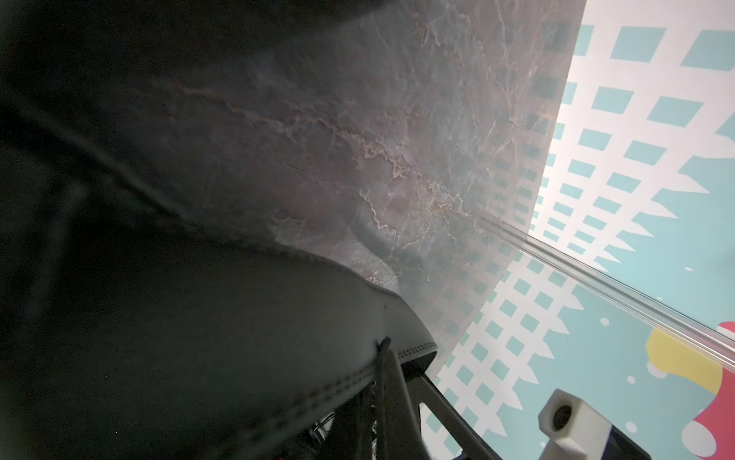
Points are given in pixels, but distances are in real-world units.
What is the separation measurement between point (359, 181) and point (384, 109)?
0.029m

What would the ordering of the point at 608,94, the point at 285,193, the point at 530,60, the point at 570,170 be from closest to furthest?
the point at 285,193, the point at 530,60, the point at 608,94, the point at 570,170

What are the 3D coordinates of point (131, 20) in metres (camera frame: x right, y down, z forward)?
(-0.045, -0.036, 0.048)

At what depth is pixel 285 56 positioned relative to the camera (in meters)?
0.070

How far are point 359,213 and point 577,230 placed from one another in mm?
548

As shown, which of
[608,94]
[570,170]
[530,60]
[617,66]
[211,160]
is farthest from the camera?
[570,170]

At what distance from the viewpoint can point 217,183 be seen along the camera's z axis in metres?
0.072

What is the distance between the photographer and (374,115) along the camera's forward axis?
0.331 feet

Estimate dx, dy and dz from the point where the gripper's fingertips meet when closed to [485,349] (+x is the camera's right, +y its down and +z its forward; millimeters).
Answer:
(274, 222, 507)

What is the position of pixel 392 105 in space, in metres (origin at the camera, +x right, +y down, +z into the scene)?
(0.010, -0.046, 0.105)

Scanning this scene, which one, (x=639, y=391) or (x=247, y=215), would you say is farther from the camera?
(x=639, y=391)

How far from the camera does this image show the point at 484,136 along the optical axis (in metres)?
0.179

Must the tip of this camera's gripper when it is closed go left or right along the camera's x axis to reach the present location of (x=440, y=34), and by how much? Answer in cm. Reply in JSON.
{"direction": "right", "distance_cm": 2.9}

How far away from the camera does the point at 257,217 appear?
0.085 meters

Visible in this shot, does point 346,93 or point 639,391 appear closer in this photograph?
point 346,93

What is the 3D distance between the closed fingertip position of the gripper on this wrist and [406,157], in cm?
8.9

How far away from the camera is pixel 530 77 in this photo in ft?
0.624

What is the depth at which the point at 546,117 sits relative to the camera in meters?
0.264

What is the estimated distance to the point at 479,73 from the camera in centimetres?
14.0

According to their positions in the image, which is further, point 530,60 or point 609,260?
point 609,260

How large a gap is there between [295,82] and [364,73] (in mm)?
27

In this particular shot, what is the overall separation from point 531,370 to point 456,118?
617 millimetres

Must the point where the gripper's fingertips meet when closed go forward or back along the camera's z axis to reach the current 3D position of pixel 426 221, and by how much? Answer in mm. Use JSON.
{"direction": "forward", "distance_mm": 80}

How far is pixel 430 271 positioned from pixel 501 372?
1.635 feet

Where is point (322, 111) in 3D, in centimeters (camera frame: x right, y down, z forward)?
(-1.5, -3.5, 8.5)

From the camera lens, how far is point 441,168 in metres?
0.158

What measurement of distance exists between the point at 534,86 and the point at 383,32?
0.583ft
